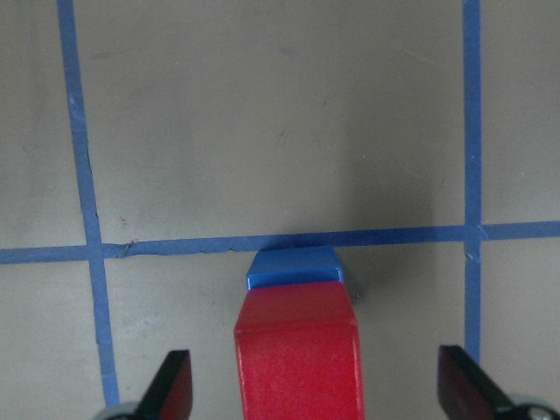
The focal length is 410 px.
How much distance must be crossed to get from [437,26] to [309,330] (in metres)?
0.187

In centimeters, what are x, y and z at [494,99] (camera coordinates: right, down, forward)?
(12.5, -6.5, 23.8)

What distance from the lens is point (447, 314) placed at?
0.842ft

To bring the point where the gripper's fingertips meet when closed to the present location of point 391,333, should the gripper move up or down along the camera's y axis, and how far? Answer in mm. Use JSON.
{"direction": "down", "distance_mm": 21}

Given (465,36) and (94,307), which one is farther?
(94,307)

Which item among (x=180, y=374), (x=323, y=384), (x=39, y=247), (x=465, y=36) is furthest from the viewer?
(x=39, y=247)

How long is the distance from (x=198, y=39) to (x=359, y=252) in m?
0.160

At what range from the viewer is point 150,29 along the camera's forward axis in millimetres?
240

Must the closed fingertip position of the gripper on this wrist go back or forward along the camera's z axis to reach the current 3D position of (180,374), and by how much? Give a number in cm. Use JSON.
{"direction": "back", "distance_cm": 2.9}

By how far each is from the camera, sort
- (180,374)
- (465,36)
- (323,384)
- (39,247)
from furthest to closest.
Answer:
(39,247) > (465,36) > (323,384) > (180,374)

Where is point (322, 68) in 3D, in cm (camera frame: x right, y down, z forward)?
(2.4, -8.3, 24.0)

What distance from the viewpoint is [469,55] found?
0.235 metres

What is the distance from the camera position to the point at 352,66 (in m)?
0.239

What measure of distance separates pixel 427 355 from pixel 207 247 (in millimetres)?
157

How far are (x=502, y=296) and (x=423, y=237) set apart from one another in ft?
0.208

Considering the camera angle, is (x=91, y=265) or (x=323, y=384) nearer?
(x=323, y=384)

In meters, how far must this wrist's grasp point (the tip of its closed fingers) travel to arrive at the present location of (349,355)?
0.016

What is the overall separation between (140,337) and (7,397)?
10.6 cm

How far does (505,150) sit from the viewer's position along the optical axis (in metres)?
0.242

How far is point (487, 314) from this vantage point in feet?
0.840

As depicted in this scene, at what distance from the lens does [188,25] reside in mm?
239

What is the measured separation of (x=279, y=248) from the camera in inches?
10.04

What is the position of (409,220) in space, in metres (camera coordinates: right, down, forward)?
(0.078, 0.007, 0.249)

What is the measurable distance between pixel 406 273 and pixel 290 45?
155 mm

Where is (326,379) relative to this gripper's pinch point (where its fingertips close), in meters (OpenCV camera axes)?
(0.006, 0.011, 0.005)

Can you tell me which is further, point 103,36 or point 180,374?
point 103,36

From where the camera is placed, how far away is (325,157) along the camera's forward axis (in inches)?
9.70
